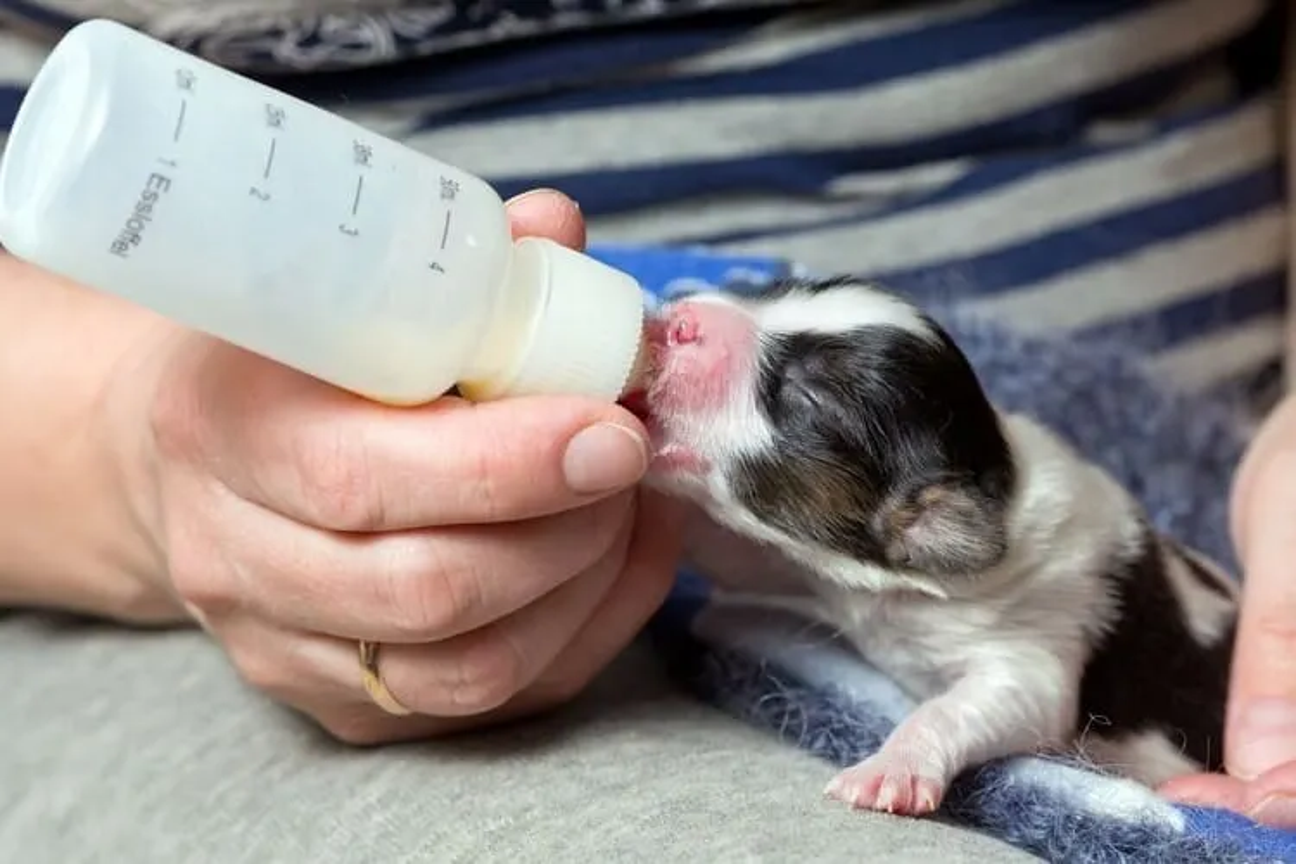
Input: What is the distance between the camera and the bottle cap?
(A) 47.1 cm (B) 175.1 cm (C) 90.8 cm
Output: A
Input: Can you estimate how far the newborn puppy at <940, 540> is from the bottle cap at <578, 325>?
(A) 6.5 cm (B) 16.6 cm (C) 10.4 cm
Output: C
